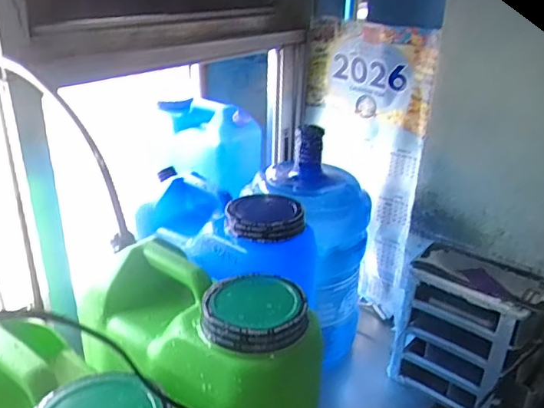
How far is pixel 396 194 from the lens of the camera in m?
1.205

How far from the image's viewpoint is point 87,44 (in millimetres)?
909

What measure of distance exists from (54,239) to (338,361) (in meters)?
0.659

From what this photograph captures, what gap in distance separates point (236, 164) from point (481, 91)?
0.656m

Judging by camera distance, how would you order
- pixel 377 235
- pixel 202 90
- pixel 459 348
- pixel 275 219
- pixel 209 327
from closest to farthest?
1. pixel 209 327
2. pixel 275 219
3. pixel 459 348
4. pixel 377 235
5. pixel 202 90

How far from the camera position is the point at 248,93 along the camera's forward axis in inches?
56.44

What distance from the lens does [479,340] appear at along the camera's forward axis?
0.959 metres

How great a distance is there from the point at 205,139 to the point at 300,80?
0.997 feet

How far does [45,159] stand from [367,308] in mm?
839

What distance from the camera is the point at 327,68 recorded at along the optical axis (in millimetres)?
1246

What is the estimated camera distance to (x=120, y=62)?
0.974m

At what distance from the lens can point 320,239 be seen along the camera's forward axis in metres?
1.028

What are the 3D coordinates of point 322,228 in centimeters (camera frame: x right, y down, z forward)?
(9.6, 4.7, 102.0)

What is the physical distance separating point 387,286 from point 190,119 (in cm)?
66.6

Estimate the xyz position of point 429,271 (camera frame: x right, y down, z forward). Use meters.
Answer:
(0.294, 0.127, 1.005)

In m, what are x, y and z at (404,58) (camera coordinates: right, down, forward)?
(0.266, -0.291, 1.081)

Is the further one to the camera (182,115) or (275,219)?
(182,115)

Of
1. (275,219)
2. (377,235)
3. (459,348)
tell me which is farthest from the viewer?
(377,235)

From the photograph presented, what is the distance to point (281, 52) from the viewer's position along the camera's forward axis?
48.25 inches

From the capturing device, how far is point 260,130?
1406mm

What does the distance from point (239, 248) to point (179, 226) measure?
0.622 feet

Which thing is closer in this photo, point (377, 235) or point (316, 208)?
point (316, 208)

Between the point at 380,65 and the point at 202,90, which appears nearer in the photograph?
the point at 380,65
